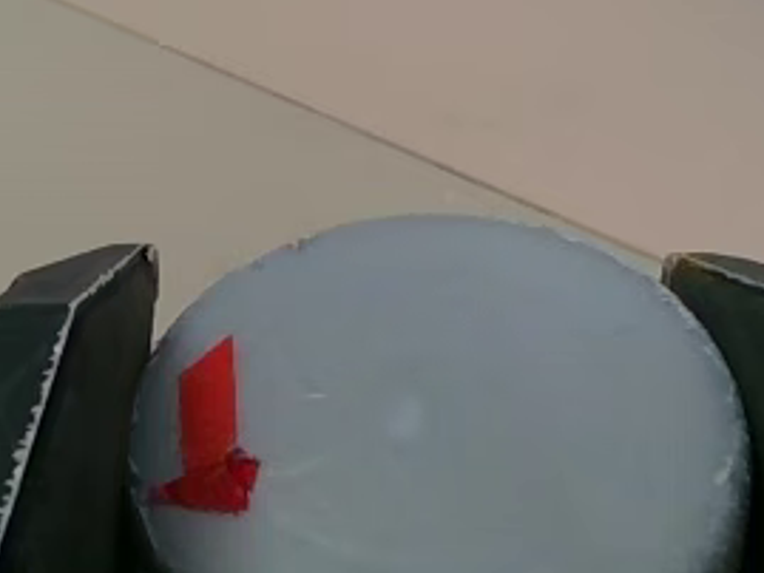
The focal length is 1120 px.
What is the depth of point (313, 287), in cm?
9.4
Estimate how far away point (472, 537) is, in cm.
7.4
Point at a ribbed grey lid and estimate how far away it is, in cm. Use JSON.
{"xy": [475, 557], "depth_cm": 7.3}
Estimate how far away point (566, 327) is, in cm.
8.9
